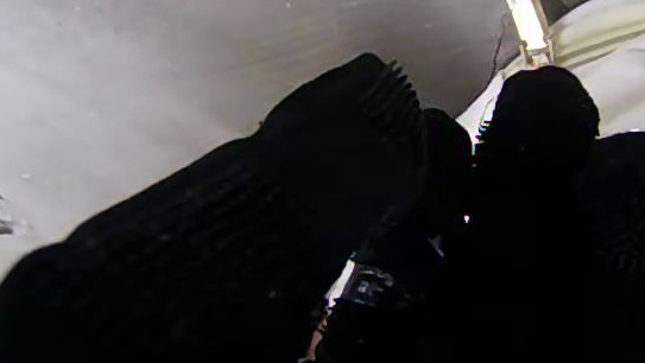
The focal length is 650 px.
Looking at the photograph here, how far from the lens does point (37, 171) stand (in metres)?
0.466

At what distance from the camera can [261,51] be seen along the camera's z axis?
0.872ft

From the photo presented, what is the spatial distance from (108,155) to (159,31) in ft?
0.483

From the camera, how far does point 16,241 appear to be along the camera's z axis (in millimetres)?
624

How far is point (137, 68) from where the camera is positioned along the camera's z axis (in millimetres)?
309

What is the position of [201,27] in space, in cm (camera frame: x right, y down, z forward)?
(-4.8, -6.2, 26.7)

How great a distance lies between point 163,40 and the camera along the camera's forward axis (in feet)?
0.928

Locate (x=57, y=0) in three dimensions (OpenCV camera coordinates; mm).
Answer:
(-109, -77, 284)

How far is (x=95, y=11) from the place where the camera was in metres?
0.282

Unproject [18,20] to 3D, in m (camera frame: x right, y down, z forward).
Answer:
(-0.135, -0.073, 0.309)

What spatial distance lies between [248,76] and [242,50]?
17 millimetres

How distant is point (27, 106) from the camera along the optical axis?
38.2cm

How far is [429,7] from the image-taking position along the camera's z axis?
0.212 metres

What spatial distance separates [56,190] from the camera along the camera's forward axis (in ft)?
1.581
